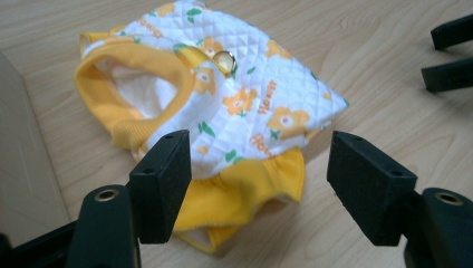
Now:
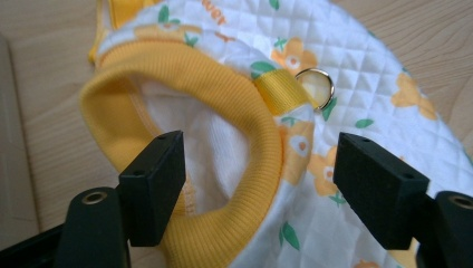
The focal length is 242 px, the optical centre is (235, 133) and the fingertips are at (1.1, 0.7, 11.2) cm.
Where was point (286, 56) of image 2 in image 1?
[205, 49]
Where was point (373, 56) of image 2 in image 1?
[252, 35]
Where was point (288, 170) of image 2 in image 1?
[196, 87]
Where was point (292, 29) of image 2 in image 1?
[204, 32]
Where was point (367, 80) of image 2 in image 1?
[252, 49]
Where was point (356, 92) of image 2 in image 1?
[247, 57]
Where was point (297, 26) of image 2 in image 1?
[206, 29]
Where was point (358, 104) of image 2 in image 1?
[248, 62]
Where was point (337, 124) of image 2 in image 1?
[239, 77]
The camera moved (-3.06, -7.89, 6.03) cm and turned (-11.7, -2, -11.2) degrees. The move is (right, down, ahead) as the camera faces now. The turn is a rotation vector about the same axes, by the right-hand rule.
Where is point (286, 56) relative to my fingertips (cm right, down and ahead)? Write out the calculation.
Same point in image 1: (205, 49)
Lens distortion: small
Without the rotation = (205, 49) rotated by (11.7, 2, 11.2) degrees = (235, -15)
Disparity in y = -15 - 56 = -71 px
Pixels from centre = -15 - 133 = -148 px
Depth = (focal length · move down - pixels from centre · move ahead) / disparity = (242 · (-7.89) - (-148) · 6.03) / (-71) = (-1909.38 - (-892.44)) / (-71) = -1016.94 / (-71) = 14.3 cm
Right of the camera = (x - centre x) · depth / focal length = (286 - 235) · 14.3 / 242 = 3.0 cm
Down from the camera = (y - centre y) · depth / focal length = (56 - 133) · 14.3 / 242 = -4.6 cm
Offset = (right, down, depth) - fingertips = (3.0, -4.6, 14.3) - (1.1, 0.7, 11.2) = (1.9, -5.3, 3.1) cm
Between the fingers? no
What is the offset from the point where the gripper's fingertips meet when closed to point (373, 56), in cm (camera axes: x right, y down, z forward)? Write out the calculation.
Same point in image 1: (252, 35)
Lens distortion: small
Without the rotation = (252, 35) rotated by (11.7, 2, 11.2) degrees = (289, -22)
Disparity in x = 289 - 373 = -84 px
Pixels from centre = 289 - 235 = 54 px
Depth = (focal length · move right - pixels from centre · move ahead) / disparity = (242 · (-3.06) - 54 · 6.03) / (-84) = (-740.52 - 325.62) / (-84) = -1066.14 / (-84) = 12.7 cm
Right of the camera = (x - centre x) · depth / focal length = (373 - 235) · 12.7 / 242 = 7.2 cm
Down from the camera = (y - centre y) · depth / focal length = (56 - 133) · 12.7 / 242 = -4.0 cm
Offset = (right, down, depth) - fingertips = (7.2, -4.0, 12.7) - (1.1, 0.7, 11.2) = (6.1, -4.7, 1.5) cm
Between the fingers? no
